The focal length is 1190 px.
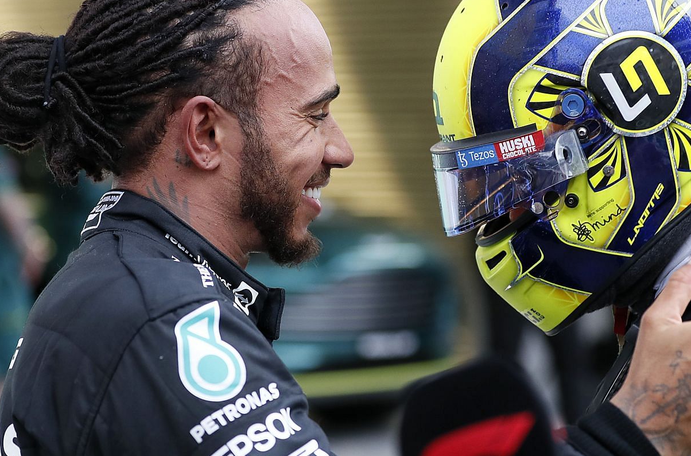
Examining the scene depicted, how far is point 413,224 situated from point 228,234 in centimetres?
714

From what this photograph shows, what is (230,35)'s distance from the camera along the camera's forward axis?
74.6 inches

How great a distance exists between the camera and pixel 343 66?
10020 millimetres

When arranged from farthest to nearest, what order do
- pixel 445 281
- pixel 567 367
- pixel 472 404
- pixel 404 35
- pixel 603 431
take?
pixel 404 35 > pixel 445 281 > pixel 567 367 > pixel 603 431 > pixel 472 404

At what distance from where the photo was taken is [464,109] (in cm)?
185

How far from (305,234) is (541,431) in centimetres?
101

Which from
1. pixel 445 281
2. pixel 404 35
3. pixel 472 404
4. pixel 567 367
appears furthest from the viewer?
pixel 404 35

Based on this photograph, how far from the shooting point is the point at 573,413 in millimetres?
6593

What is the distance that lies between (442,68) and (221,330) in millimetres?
569

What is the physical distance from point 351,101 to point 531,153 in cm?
819

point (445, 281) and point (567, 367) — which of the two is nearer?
point (567, 367)

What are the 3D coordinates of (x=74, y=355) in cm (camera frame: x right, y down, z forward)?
(-36, 17, 162)

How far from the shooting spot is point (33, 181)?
7763mm

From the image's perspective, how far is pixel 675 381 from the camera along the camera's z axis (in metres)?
1.45

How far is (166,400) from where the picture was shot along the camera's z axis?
1.54 m

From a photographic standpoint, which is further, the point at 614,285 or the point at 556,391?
the point at 556,391

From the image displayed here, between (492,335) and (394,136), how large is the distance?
11.1 ft

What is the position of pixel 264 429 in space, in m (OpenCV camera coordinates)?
(-0.10, 0.26, 1.53)

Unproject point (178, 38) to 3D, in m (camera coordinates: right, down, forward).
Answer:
(-0.26, -0.30, 1.88)

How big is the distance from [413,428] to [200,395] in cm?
52

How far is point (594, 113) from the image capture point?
175 cm

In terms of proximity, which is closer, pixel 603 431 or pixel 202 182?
pixel 603 431

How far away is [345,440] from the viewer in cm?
781
